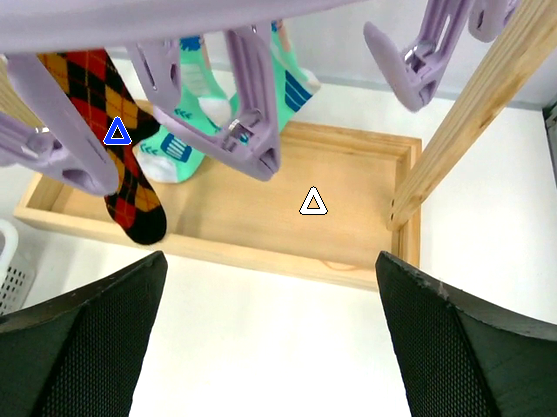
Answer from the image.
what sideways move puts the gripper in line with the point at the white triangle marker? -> 6.0 cm to the right
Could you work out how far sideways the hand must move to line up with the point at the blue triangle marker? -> 17.3 cm to the left
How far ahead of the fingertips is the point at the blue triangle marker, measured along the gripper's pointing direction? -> roughly 22.9 cm
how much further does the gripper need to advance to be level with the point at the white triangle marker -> roughly 27.7 cm
